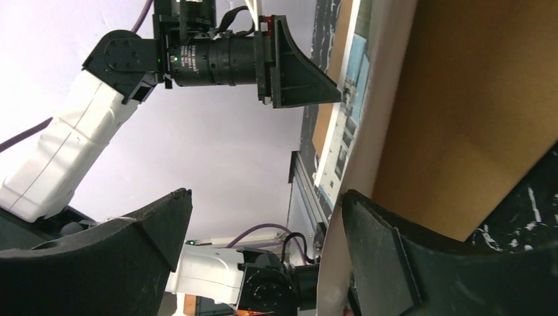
farther item, the board at (474, 99) vs point (219, 14):
Point (219, 14)
d(point (219, 14), the board at (474, 99)):
40 cm
3D dist point (24, 118) to point (545, 169):
71 cm
lens-to-point (407, 156) distance:
24 cm
point (494, 168) depth:
16 cm
point (24, 118) range from camera:
51 cm
range to point (458, 31):
18 cm
point (458, 31) to point (407, 156) straight line:
10 cm
